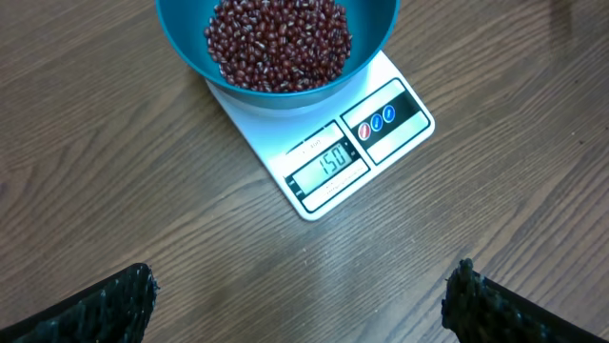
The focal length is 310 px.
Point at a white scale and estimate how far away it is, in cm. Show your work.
Location: (326, 144)
Edge pixels: (258, 155), (390, 60)
Size in pixels = √((390 - 258)² + (155 - 60)²) = 163 px
True size ≈ 15.1 cm
Depth = focal length × true size / size in pixels = 310 × 15.1 / 163 = 28.7 cm
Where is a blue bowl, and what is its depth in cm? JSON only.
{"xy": [185, 14], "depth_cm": 23.4}
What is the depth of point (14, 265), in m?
0.26
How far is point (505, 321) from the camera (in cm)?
7.0
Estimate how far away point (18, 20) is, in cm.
31.3
